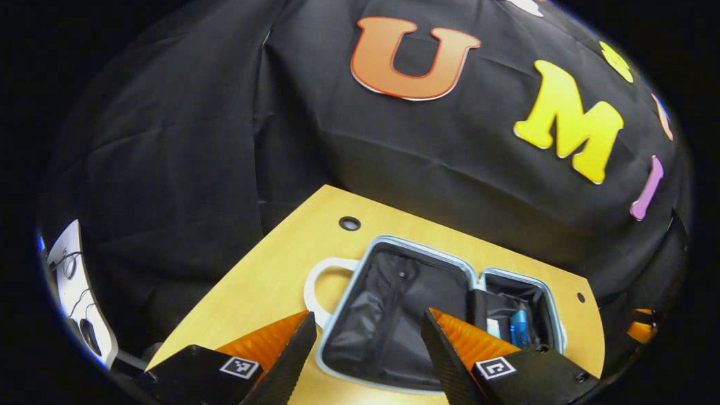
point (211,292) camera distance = 0.268 metres
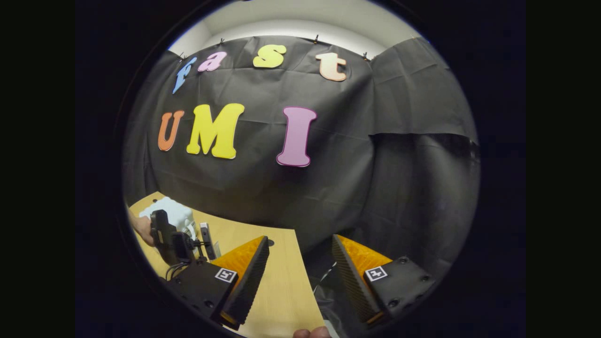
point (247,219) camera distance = 0.783 metres
